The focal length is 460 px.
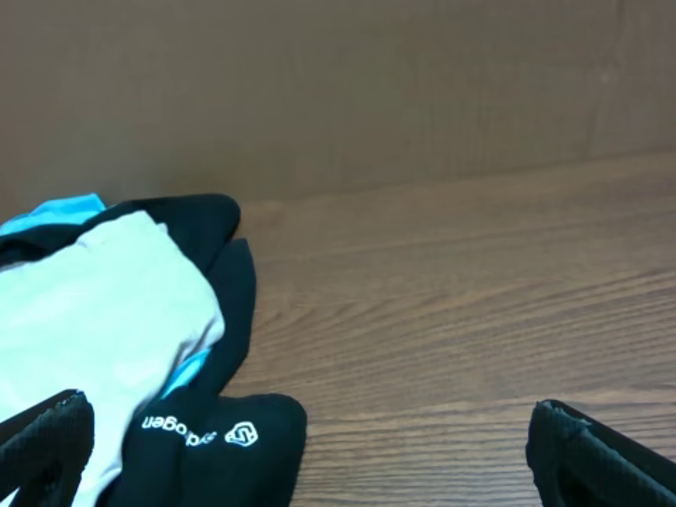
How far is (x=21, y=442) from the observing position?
0.070 m

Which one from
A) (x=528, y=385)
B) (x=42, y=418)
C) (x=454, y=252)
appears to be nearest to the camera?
(x=42, y=418)

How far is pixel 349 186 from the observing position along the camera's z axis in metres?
0.615

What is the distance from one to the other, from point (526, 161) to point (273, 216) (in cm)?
33.8

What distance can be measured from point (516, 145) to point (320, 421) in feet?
1.508

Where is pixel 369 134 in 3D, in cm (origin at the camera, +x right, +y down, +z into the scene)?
(3.9, -14.9, 57.6)

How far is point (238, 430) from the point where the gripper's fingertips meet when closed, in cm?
19.0

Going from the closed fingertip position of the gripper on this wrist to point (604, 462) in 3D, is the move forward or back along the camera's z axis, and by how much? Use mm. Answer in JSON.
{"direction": "back", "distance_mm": 21}

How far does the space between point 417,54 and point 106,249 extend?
0.405 metres

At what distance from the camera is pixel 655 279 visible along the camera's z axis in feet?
1.272

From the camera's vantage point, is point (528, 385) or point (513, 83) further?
point (513, 83)

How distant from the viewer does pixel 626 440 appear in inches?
2.99

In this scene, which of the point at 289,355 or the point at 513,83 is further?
the point at 513,83

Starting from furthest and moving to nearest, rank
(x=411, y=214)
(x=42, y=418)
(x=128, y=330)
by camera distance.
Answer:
(x=411, y=214), (x=128, y=330), (x=42, y=418)

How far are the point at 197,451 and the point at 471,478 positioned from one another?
0.154 meters

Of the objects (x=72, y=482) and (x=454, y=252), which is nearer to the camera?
(x=72, y=482)

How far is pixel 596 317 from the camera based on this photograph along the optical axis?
14.03 inches

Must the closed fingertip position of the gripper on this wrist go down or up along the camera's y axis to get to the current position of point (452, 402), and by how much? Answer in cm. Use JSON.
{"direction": "down", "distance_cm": 6.3}

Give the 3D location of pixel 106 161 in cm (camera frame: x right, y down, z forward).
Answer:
(-29.8, -11.8, 57.1)

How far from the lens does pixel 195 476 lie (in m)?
0.247

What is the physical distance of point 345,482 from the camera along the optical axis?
259mm

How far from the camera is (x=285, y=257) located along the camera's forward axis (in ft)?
1.583

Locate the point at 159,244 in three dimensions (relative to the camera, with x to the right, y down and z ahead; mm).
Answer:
(-183, -9, 460)

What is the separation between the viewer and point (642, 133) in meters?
0.603

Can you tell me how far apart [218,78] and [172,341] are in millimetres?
333

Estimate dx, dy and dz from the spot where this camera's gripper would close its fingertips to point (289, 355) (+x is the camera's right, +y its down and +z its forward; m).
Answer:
(-0.032, 0.045, 0.258)

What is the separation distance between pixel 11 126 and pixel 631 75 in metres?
0.754
